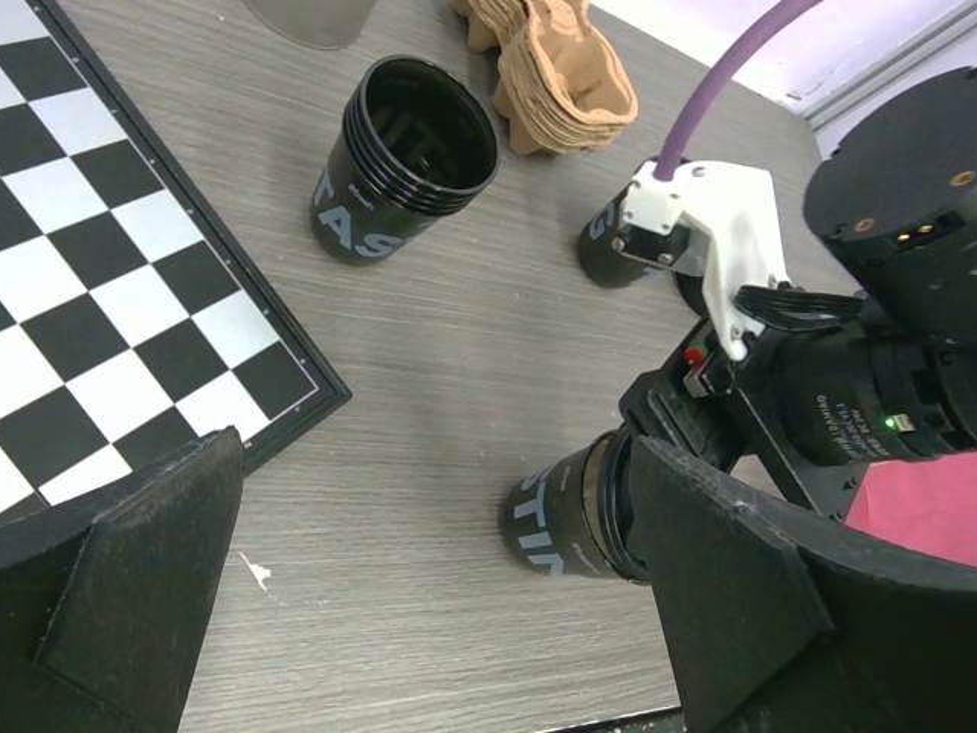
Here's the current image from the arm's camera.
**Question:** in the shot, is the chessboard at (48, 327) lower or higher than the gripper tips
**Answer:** Higher.

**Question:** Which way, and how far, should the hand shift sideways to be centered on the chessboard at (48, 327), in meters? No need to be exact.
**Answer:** Left 0.19 m.

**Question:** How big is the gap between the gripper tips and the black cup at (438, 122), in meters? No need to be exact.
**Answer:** 0.31 m.

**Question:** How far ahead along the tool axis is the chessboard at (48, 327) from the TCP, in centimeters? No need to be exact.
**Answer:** 14 cm.

